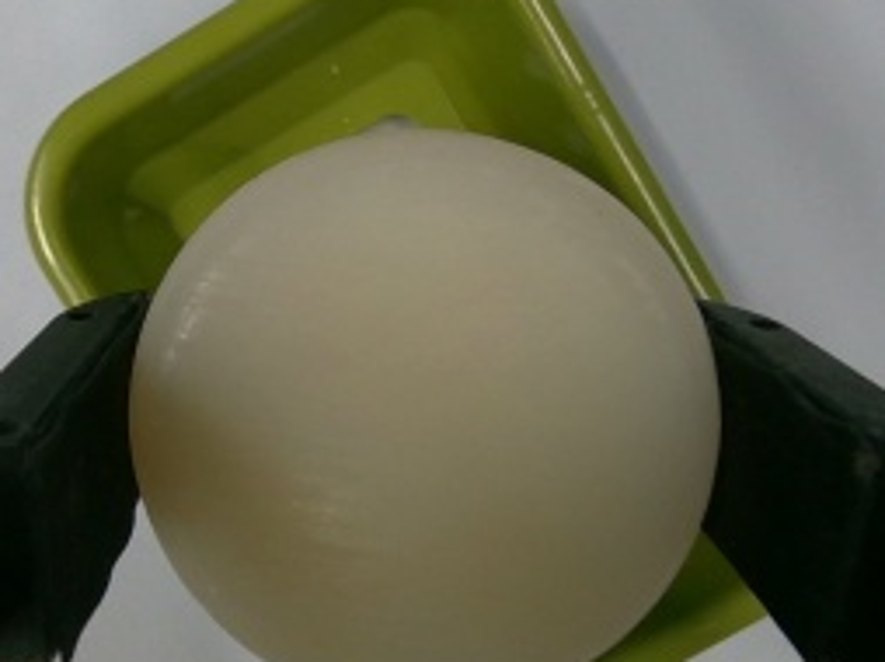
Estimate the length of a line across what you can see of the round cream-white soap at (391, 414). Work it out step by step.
True size ≈ 6.0 cm
Edge pixels: (134, 414), (716, 414)
Apparent size = 716 - 134 = 582 px
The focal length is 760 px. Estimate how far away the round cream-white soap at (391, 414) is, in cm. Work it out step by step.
Distance from the camera = focal length · true size / apparent size = 760 · 6.0 / 582 = 7.8 cm
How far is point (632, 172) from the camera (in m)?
0.117
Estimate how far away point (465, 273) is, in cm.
7.3
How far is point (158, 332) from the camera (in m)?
0.078
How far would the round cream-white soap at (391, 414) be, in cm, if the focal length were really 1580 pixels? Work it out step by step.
Distance from the camera = focal length · true size / apparent size = 1580 · 6.0 / 582 = 16.3 cm
